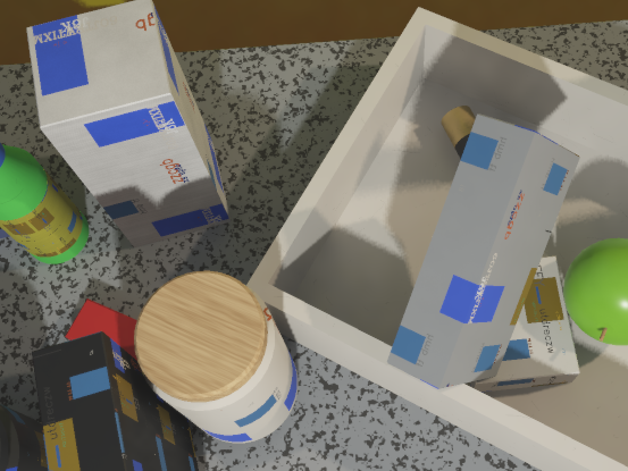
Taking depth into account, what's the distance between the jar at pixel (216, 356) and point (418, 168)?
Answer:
Between the jar at pixel (216, 356) and point (418, 168), the distance is 26.7 centimeters.
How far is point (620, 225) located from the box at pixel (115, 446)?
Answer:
From point (620, 225) to the box at pixel (115, 446) it is 40.9 centimeters.
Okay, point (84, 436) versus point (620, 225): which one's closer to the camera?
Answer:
Depth-wise, of point (84, 436) and point (620, 225), the nearer is point (84, 436).
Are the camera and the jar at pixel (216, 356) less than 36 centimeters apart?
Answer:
No.
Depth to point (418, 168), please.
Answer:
The distance between the camera and point (418, 168) comes out to 66.1 centimeters.
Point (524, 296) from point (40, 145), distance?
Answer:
The 3D distance between point (524, 296) and point (40, 145) comes to 41.9 centimeters.
